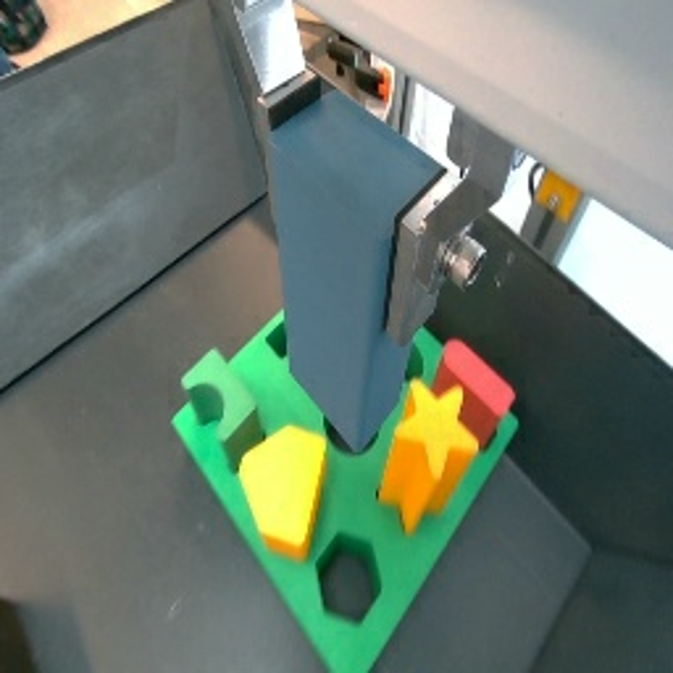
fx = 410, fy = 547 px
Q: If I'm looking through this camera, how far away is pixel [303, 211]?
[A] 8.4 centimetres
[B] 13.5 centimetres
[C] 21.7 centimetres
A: B
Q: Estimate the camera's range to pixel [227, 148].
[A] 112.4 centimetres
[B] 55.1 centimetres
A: B
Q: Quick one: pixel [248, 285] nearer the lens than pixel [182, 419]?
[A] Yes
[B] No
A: B
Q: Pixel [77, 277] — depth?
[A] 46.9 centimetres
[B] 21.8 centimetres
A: A
